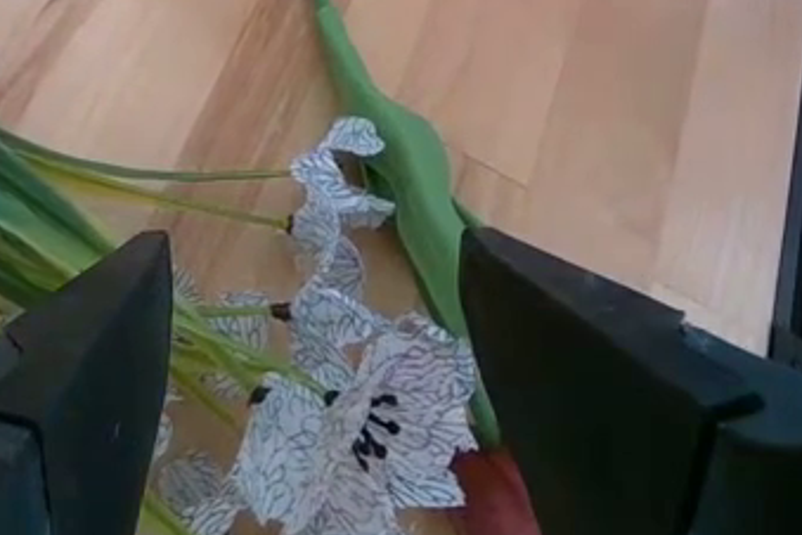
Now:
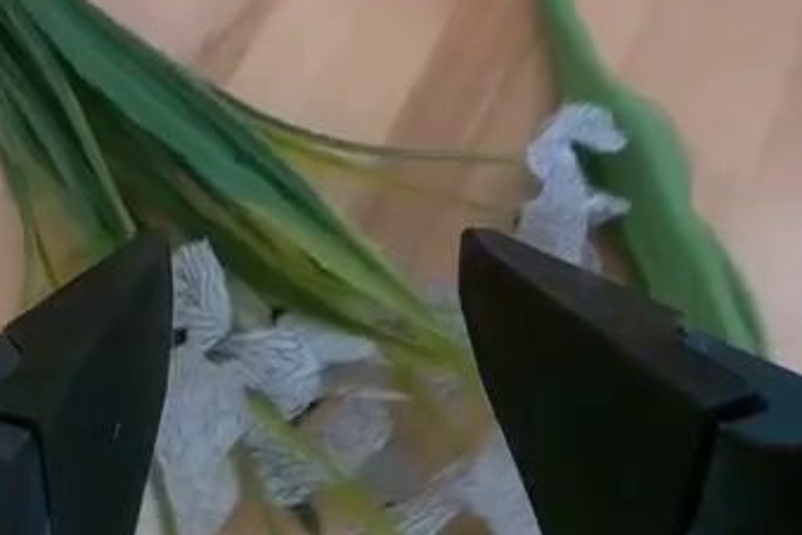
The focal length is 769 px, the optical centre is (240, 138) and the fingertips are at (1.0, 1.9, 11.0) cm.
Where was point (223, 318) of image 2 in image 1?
out of view
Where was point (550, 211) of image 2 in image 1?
[314, 216]
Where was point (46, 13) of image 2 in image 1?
out of view
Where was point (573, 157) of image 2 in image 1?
[334, 164]
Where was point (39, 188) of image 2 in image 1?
out of view
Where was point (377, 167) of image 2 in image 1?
[157, 189]
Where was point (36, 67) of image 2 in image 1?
out of view
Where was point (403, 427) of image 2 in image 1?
[188, 431]
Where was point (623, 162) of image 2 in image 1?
[384, 166]
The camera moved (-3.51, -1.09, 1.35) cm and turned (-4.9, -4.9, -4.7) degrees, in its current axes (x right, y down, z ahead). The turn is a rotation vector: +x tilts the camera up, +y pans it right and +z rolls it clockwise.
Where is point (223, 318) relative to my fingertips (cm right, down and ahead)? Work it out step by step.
Same point in image 1: out of view, so can't triangulate
Depth: about 13.5 cm
Right of the camera = (x - centre x) * depth / focal length = (223 - 240) * 13.5 / 769 = -0.3 cm
Down from the camera = (y - centre y) * depth / focal length = (318 - 138) * 13.5 / 769 = 3.2 cm
From the fingertips = (right, down, depth) - fingertips = (-0.3, 3.2, 13.5) - (1.0, 1.9, 11.0) = (-1.3, 1.3, 2.5) cm
Would the fingertips close on that exact spot? no
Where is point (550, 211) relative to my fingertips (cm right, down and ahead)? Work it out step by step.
Same point in image 1: (314, 216)
Lens distortion: small
Without the rotation = (314, 216) rotated by (4.9, 4.9, 4.7) degrees = (376, 159)
Parallax in x = 376 - 550 = -174 px
Pixels from centre = 376 - 240 = 136 px
Depth = (focal length * move right - pixels from centre * move ahead) / parallax = (769 * (-3.51) - 136 * 1.35) / (-174) = (-2699.19 - 183.6) / (-174) = -2882.79 / (-174) = 16.6 cm
Right of the camera = (x - centre x) * depth / focal length = (550 - 240) * 16.6 / 769 = 6.7 cm
Down from the camera = (y - centre y) * depth / focal length = (211 - 138) * 16.6 / 769 = 1.6 cm
From the fingertips = (right, down, depth) - fingertips = (6.7, 1.6, 16.6) - (1.0, 1.9, 11.0) = (5.7, -0.3, 5.6) cm
Would the fingertips close on that exact spot? no
